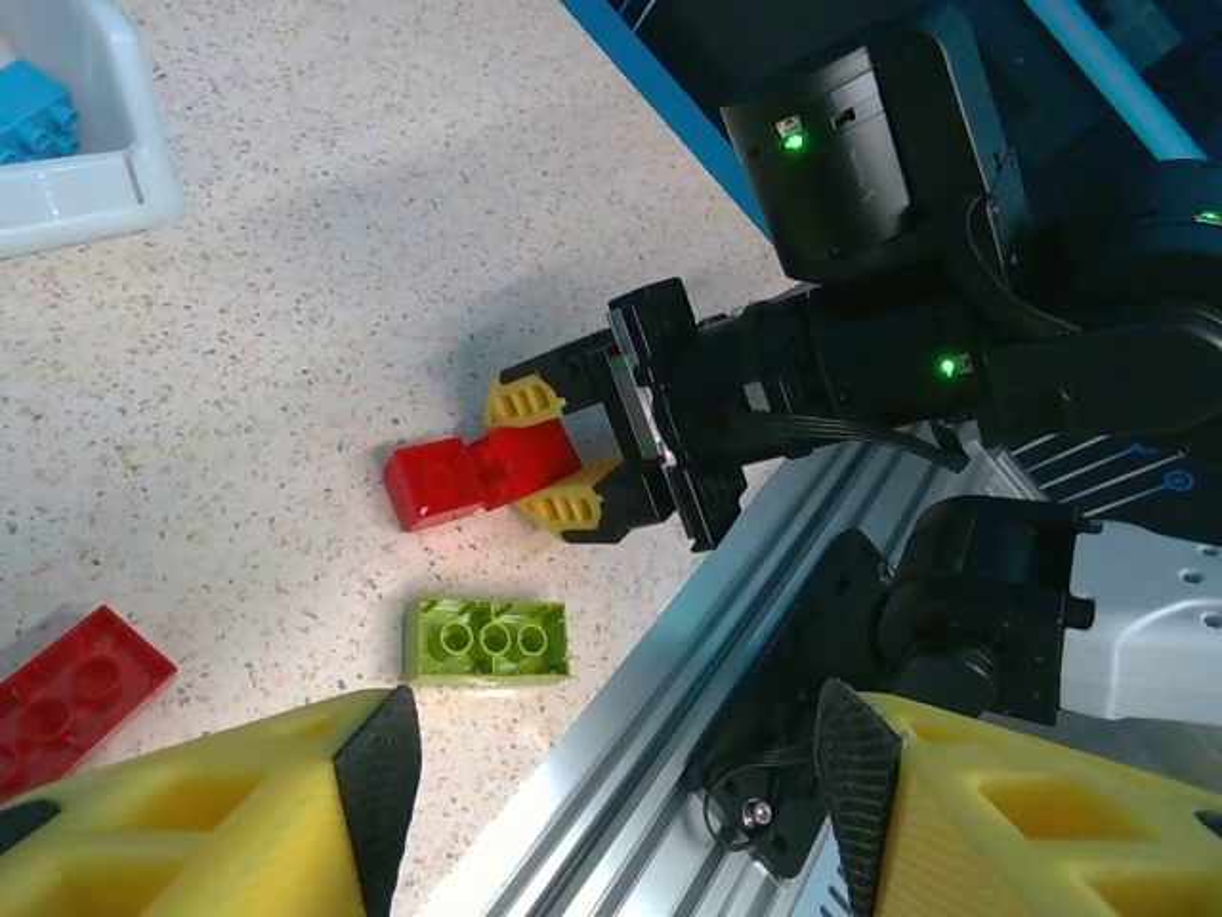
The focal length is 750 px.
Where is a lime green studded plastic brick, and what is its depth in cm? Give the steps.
Pixel: (461, 640)
Edges: (405, 641), (566, 641)
Apparent span = 566 − 405 = 161 px
Real span ≈ 6.6 cm
Distance = focal length × real span ÷ apparent span = 750 × 6.6 ÷ 161 = 30.7 cm
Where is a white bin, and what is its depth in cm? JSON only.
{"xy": [111, 190], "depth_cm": 27.6}
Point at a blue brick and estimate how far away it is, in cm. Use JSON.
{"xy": [41, 119], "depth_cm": 28.3}
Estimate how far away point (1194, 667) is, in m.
0.251
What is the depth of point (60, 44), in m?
0.280
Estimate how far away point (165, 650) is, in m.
0.257
